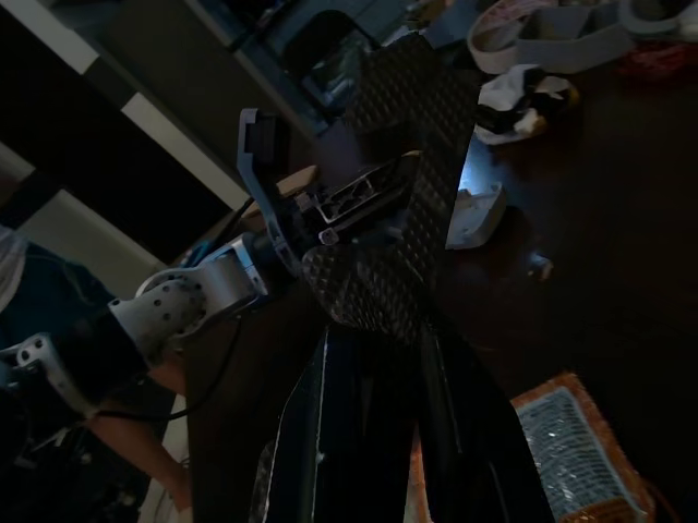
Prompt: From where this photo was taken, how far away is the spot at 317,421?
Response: Around 0.068 metres

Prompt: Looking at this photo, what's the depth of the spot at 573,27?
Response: Around 0.367 metres

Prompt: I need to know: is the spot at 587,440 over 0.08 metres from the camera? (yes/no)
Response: Yes

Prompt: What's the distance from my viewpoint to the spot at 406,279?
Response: Around 0.095 metres

